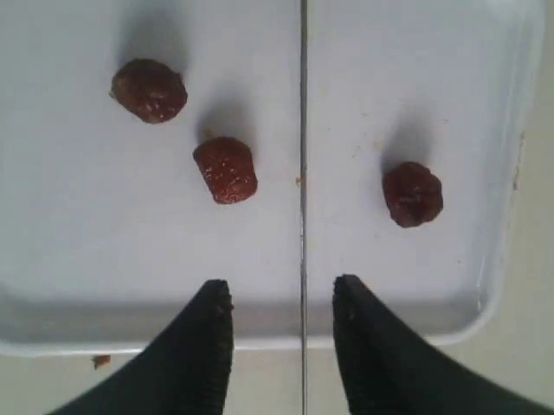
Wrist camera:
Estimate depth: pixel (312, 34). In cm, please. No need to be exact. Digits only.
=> 20
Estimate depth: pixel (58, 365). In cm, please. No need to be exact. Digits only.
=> 19
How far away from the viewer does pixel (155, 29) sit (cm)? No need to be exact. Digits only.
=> 18
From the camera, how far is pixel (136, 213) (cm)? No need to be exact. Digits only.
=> 19
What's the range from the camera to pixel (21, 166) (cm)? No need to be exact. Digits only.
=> 18
